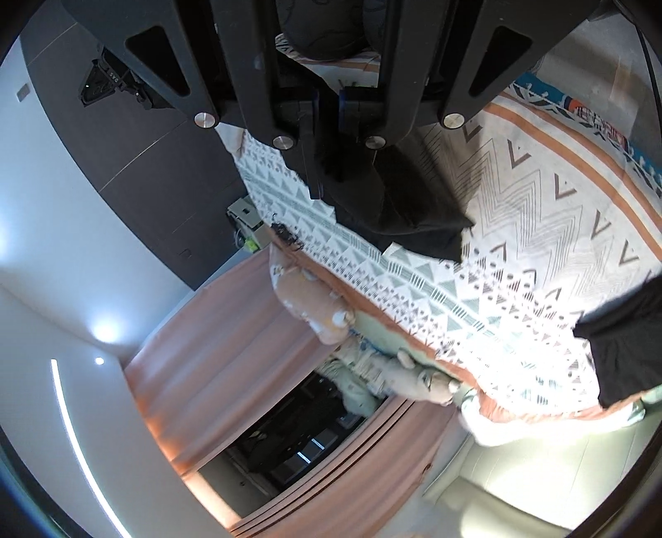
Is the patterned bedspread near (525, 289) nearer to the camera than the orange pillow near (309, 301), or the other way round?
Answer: the patterned bedspread
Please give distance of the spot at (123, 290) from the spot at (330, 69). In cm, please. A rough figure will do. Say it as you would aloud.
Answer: two hundred seventeen centimetres
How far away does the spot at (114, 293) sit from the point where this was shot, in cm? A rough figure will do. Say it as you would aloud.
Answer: one hundred fifty centimetres
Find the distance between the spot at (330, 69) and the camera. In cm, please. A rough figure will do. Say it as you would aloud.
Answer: thirty-six centimetres
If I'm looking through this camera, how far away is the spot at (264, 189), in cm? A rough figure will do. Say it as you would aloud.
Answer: one hundred one centimetres
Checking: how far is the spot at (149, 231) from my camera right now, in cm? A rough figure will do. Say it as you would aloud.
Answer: one hundred fifty-four centimetres
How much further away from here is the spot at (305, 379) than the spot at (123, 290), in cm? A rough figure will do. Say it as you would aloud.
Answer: eighty-three centimetres
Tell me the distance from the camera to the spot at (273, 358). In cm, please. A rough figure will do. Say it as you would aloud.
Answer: one hundred sixty centimetres
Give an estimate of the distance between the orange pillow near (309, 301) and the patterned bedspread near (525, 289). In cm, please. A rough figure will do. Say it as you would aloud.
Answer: one hundred eight centimetres
